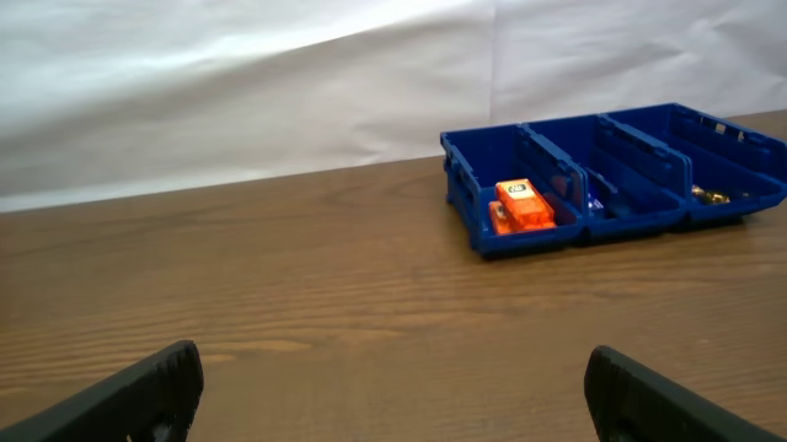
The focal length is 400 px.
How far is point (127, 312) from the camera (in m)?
0.382
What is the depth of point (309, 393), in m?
0.285
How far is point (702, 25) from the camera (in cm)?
55.8
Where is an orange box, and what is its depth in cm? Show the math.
Pixel: (531, 214)
Edge pixels: (509, 215), (541, 195)
Span in pixels = sqrt((541 - 509)**2 + (215 - 195)**2) = 38 px
Physical span ~ 3.9 cm
Depth = focal length * physical span / span in pixels = 400 * 3.9 / 38 = 41.1 cm
